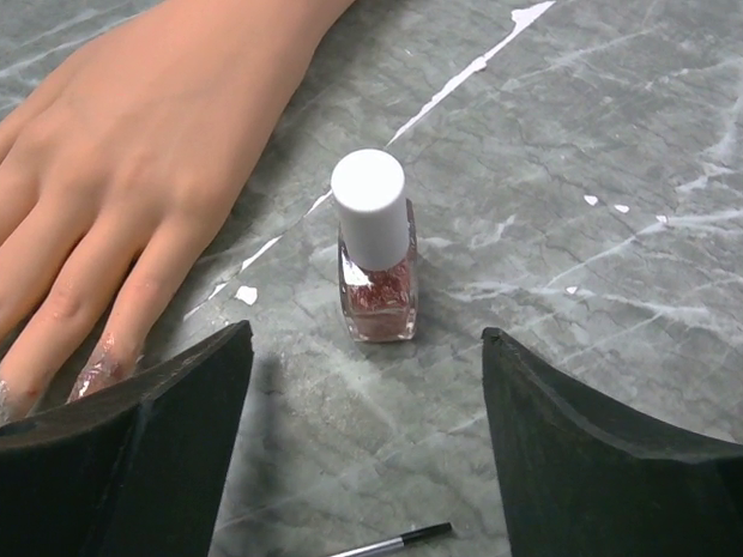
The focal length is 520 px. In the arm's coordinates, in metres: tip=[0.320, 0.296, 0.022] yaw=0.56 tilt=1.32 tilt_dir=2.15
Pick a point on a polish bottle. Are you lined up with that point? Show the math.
Polish bottle: at (373, 204)
Going straight down, the gripper lands at: (364, 338)
Error right in the picture ≈ 0.006 m
Error up in the picture ≈ 0.010 m
Picture right, in the arm's axes = (cos(yaw), sin(yaw)) = (cos(0.56), sin(0.56)) = (0.847, 0.531)
Picture up, in the arm's axes = (-sin(yaw), cos(yaw)) = (-0.531, 0.847)
Move = error right · picture right + error up · picture up = 0.006 · (0.847, 0.531) + 0.010 · (-0.531, 0.847) = (0.000, 0.012) m
Goal = tip + move = (0.320, 0.296) + (0.000, 0.012) = (0.320, 0.308) m
Length of the move = √(0.000² + 0.012²) = 0.012 m
Lined up (within 0.02 m)? 0.012 < 0.02, so yes
